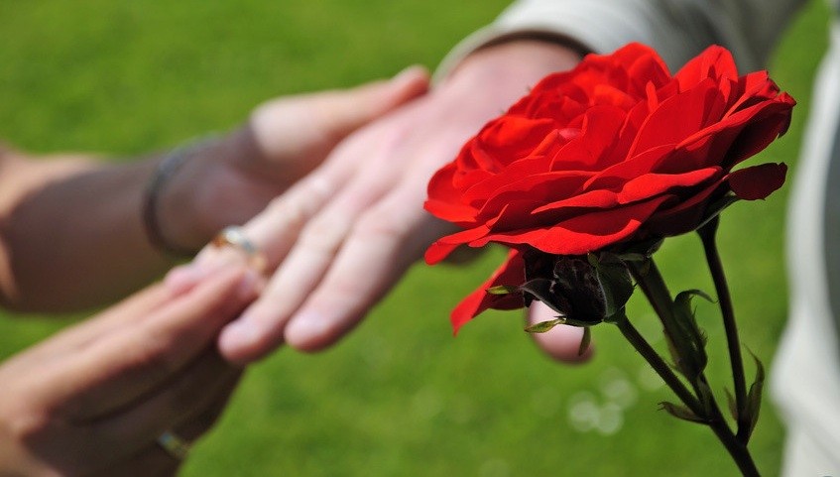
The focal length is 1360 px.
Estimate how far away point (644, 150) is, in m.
0.293
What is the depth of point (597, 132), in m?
0.294
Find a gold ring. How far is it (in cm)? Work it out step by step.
Position in the image: (241, 245)
Endpoints: (221, 231), (265, 264)
Span in the image = sqrt((265 - 221)**2 + (264 - 231)**2) = 55 px
Real span ~ 2.3 cm
Depth = focal length * real span / span in the image = 1360 * 2.3 / 55 = 56.9 cm
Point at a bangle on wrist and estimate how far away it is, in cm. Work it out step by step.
Position in the image: (158, 190)
Endpoints: (155, 247), (179, 147)
Span in the image = sqrt((179 - 155)**2 + (247 - 147)**2) = 103 px
Real span ~ 5.1 cm
Depth = focal length * real span / span in the image = 1360 * 5.1 / 103 = 67.3 cm
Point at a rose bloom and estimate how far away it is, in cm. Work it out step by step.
Position in the image: (607, 160)
Endpoints: (425, 255), (785, 94)
Span in the image = sqrt((785 - 425)**2 + (255 - 94)**2) = 394 px
Real span ~ 8.6 cm
Depth = focal length * real span / span in the image = 1360 * 8.6 / 394 = 29.7 cm
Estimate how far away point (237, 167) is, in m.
0.676
